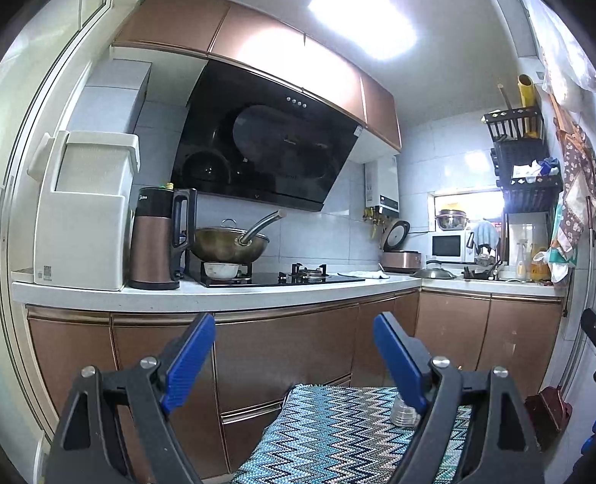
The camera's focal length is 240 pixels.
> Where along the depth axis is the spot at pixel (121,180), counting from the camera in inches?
16.4 inches
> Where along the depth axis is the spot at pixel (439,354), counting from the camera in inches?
41.6 inches
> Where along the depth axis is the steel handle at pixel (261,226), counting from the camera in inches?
26.2 inches
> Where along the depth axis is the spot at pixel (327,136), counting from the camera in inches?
43.5 inches
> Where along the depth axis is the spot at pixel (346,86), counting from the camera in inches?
44.1 inches
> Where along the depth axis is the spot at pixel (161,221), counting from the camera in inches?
20.3 inches
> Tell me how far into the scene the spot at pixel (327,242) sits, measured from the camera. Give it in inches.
60.9 inches
